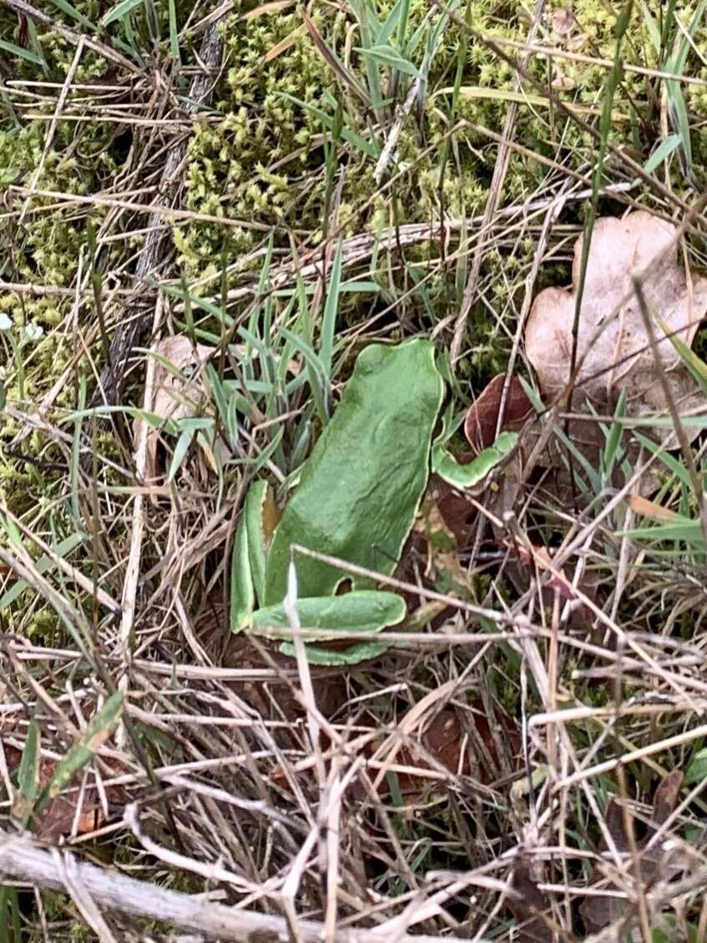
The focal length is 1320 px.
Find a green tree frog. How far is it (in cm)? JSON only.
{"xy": [346, 509], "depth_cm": 18.2}
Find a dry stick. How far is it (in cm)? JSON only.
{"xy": [138, 528], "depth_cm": 18.9}
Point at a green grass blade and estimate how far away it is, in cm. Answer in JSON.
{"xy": [84, 747], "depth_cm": 15.2}
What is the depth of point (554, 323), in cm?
18.1
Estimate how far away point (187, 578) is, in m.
0.19
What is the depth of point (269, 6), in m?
0.20
